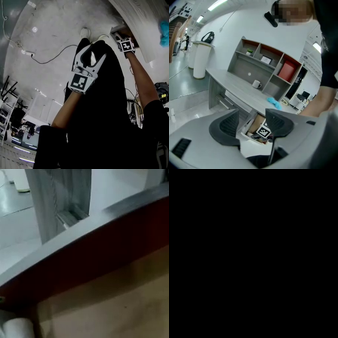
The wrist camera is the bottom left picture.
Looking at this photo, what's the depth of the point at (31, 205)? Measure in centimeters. Approx. 87.5 cm.
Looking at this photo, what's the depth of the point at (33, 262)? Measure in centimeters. Approx. 7.0 cm.
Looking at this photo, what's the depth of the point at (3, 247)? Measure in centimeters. Approx. 89.5 cm.
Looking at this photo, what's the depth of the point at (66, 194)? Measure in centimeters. Approx. 71.2 cm.
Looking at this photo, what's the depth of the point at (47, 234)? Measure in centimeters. Approx. 83.2 cm.
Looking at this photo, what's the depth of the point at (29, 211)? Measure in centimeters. Approx. 84.5 cm.
